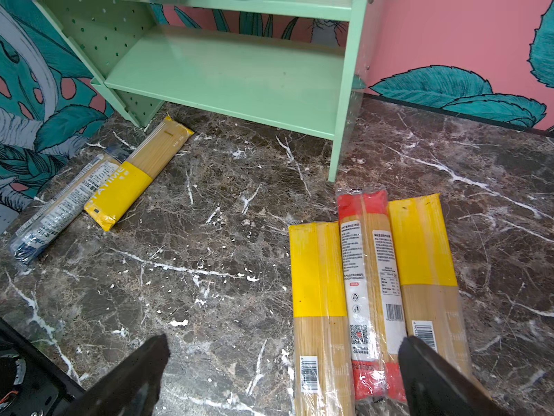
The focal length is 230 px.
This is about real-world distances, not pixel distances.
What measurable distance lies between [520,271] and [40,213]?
0.866 meters

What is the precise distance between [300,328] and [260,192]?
24.7 cm

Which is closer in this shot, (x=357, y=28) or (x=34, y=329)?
(x=357, y=28)

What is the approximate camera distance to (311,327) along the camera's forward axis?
1.063ft

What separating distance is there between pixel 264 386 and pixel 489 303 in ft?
1.146

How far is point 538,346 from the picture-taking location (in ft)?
0.997

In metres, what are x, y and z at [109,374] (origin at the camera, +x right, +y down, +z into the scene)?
(-0.053, 0.049, 0.073)

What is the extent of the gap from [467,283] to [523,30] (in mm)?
398

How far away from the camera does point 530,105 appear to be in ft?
1.487

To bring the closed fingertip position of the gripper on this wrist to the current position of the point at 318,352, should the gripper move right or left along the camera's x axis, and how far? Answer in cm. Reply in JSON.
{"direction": "right", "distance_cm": 5.5}

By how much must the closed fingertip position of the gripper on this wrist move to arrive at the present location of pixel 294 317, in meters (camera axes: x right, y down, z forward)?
(0.025, 0.098, 0.248)

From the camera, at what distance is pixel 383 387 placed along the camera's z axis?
11.26 inches

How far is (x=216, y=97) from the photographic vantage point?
1.381ft

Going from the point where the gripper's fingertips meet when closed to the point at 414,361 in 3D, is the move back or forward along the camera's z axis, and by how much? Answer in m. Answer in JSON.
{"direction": "back", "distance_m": 0.019}

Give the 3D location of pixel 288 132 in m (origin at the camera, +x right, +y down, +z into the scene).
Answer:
(0.027, -0.159, 0.532)

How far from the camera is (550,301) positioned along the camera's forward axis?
325 millimetres

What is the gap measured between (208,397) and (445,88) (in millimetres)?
696

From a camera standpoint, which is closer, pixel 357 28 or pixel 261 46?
pixel 357 28

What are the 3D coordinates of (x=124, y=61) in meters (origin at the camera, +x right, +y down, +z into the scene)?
(-0.324, -0.290, 0.512)

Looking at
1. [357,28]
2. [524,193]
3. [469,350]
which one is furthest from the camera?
[524,193]

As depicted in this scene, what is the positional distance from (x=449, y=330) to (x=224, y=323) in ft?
1.051

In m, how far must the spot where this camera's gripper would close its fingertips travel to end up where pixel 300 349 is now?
0.260

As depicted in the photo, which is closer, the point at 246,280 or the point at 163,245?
the point at 246,280

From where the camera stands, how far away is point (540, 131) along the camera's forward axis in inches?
18.17

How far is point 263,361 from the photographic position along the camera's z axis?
34.2 cm

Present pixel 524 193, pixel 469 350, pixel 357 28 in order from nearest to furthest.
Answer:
pixel 357 28, pixel 469 350, pixel 524 193

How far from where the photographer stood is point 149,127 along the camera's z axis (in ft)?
1.979
